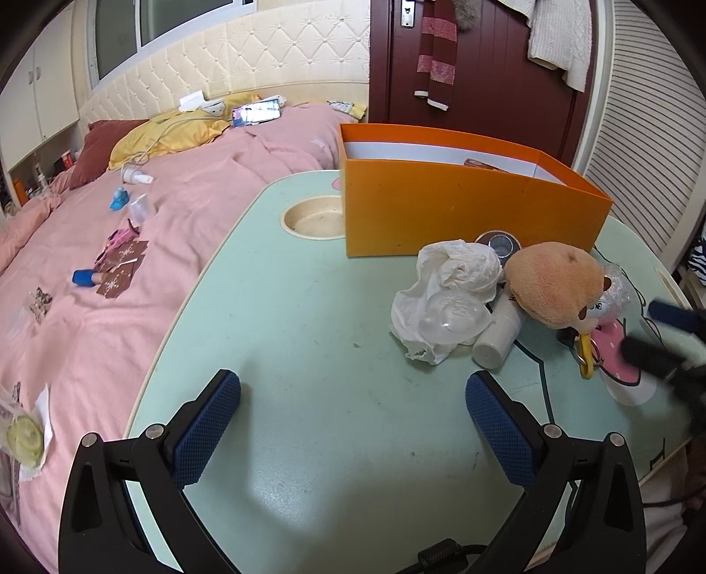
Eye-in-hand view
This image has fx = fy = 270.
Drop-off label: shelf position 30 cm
How far apart, point to point, are the white bottle @ 498,335 and the tan plush toy @ 556,282? Use millimetres.
The distance of the white bottle @ 498,335 from the tan plush toy @ 556,282 is about 38 mm.
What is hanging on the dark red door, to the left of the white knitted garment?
A striped scarf is hanging there.
Give me the range from the camera to the open orange box @ 463,212. Use millimetres.
The distance from the camera to the open orange box @ 463,212 comes out to 156 mm.
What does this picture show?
It shows a gripper over a pale green table holding an open box and some small items, with a bed and a door behind it.
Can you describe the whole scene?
A pale green table in a bedroom holds an open orange box, a crumpled white wad, a whitish cylinder and a tan plush toy. To the left is a bed with pink bedding and scattered small items, and at the back is a dark red door with a striped scarf hanging on it. Black gripper jaws with blue pads reach in from the bottom edge.
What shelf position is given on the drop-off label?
30 cm
